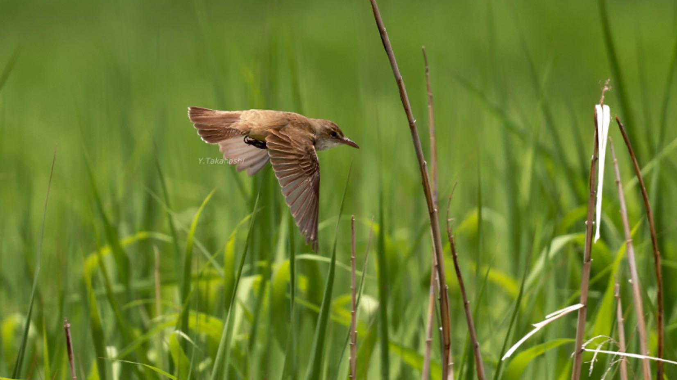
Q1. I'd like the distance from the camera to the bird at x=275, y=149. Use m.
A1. 1.120 m

